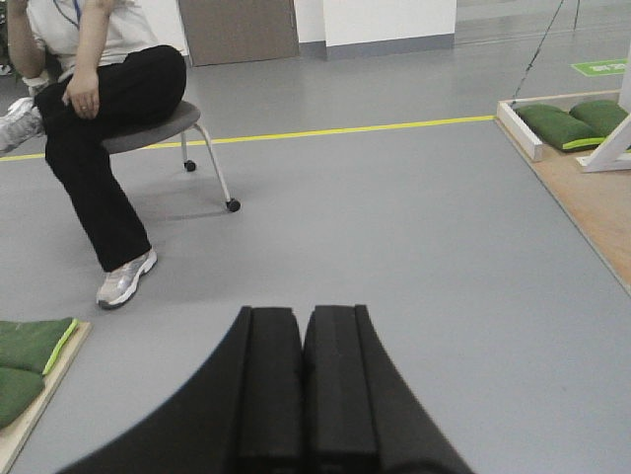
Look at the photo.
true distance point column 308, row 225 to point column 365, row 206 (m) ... 0.24
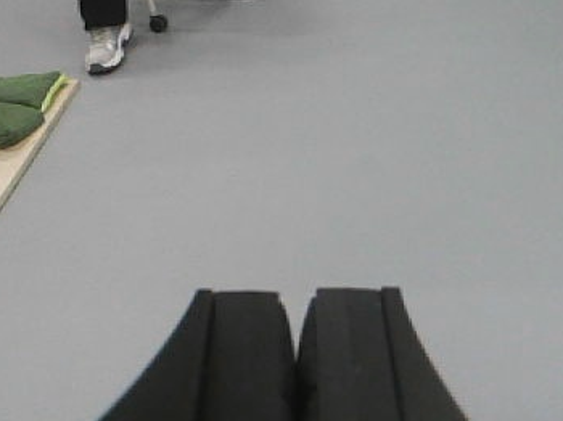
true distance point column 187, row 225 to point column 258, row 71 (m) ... 0.69
